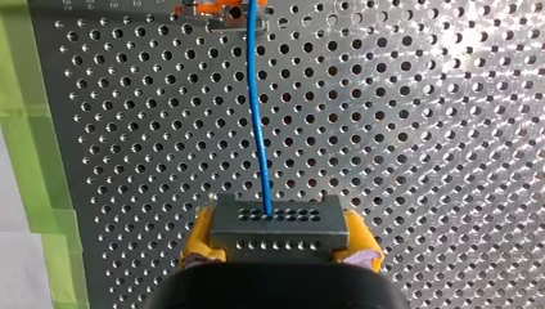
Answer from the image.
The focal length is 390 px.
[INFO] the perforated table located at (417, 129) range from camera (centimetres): 34
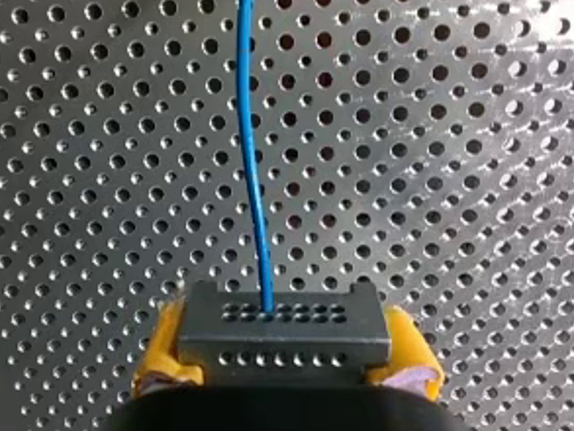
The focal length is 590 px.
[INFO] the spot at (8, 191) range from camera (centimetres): 35
